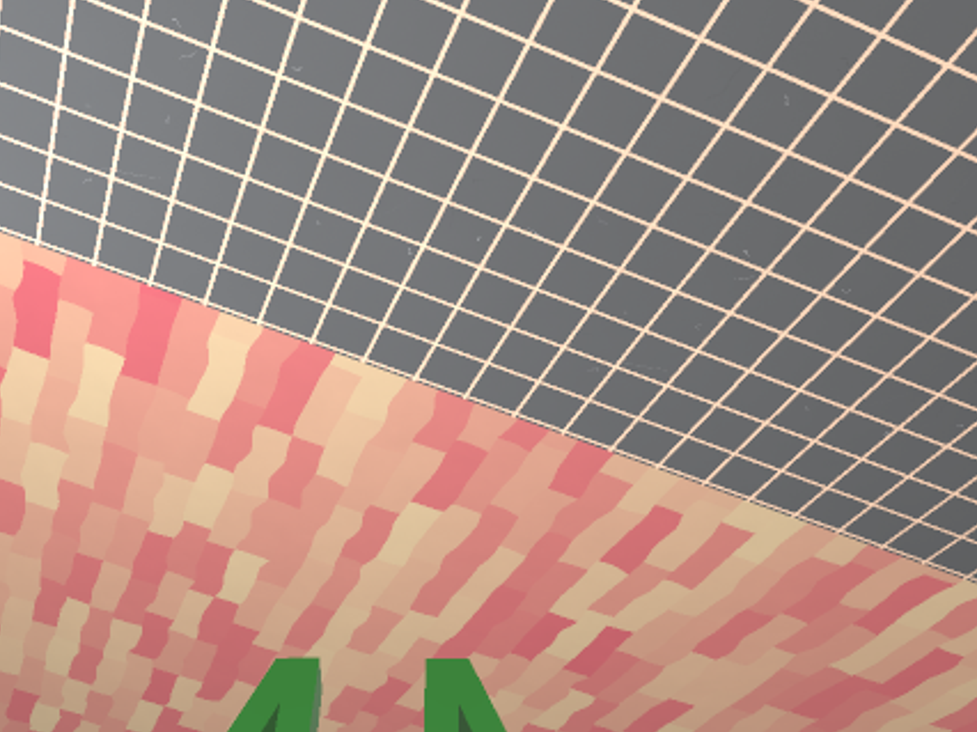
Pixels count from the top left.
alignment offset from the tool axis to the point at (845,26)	right by 10.0 centimetres / up by 2.7 centimetres
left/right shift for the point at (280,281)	left by 4.1 centimetres
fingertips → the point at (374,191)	20.6 centimetres
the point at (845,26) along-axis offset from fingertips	17.4 centimetres
